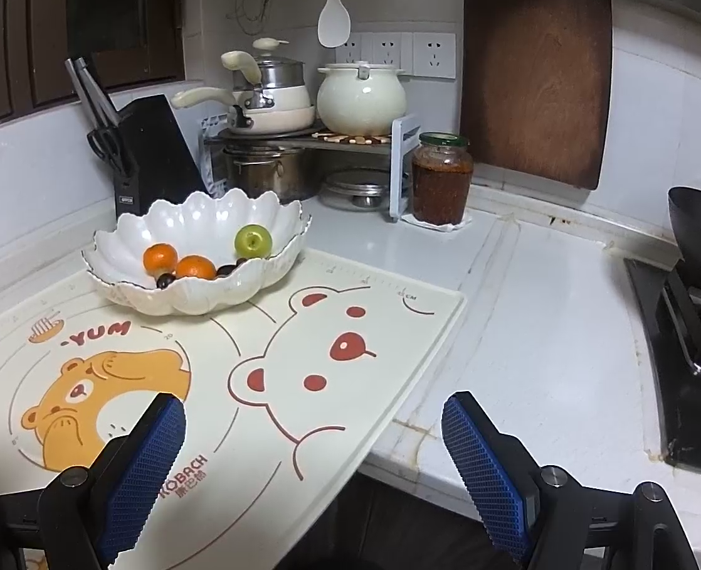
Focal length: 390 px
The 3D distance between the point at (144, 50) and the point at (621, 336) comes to 0.954 m.
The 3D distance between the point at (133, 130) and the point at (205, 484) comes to 0.515 m.
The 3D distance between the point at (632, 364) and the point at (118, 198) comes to 0.782 m.
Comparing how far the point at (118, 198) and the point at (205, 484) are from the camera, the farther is the point at (118, 198).
